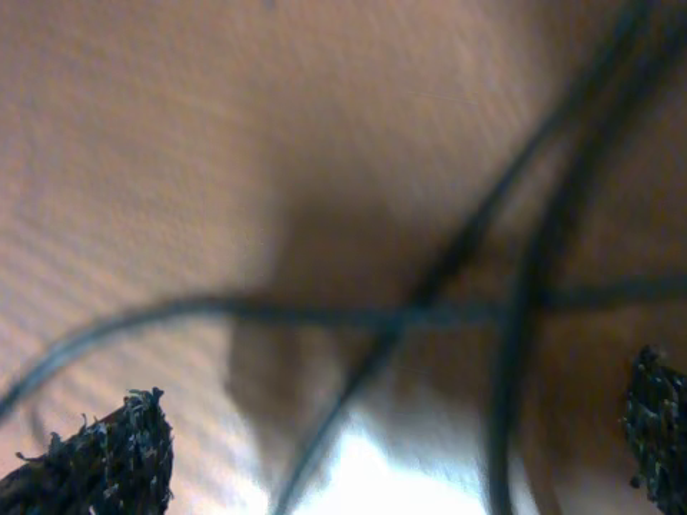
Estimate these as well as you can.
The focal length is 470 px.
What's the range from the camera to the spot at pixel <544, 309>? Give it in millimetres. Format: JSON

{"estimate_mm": 98}

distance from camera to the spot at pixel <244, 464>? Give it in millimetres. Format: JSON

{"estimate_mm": 121}

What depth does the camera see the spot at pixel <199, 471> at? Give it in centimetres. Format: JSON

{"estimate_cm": 12.5}

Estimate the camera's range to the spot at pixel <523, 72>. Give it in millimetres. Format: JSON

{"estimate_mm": 99}

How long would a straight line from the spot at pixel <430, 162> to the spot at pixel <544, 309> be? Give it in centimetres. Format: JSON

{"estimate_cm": 4.2}

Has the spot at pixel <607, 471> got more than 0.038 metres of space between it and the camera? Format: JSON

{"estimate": true}

